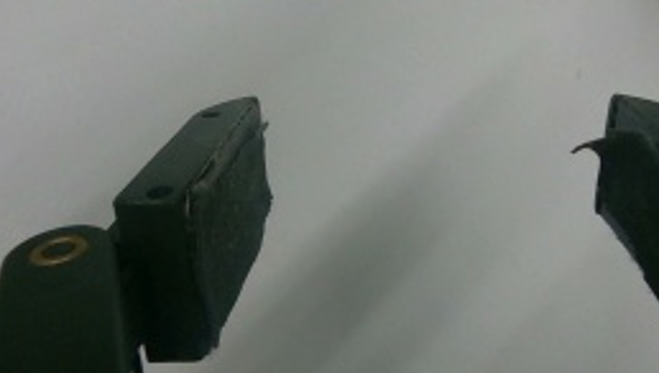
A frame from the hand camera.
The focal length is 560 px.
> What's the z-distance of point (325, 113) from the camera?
Roughly 16.2 cm
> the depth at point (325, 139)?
Roughly 16.1 cm
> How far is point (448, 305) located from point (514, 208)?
Roughly 3.5 cm
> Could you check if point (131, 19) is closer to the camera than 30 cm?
Yes
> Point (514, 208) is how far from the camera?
Roughly 15.9 cm
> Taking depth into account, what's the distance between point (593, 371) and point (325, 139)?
Roughly 9.9 cm
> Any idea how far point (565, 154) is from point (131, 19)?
Roughly 13.6 cm
